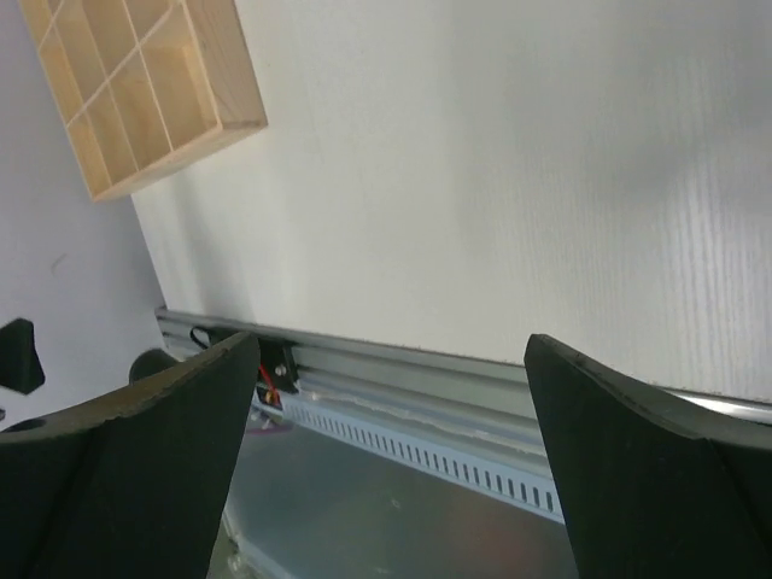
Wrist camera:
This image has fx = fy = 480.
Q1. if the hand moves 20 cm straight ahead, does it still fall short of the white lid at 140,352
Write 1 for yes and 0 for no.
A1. The camera can't see the white lid from here.

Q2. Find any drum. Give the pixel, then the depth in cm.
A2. I can't find the drum in this picture.

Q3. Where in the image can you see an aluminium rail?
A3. 422,386

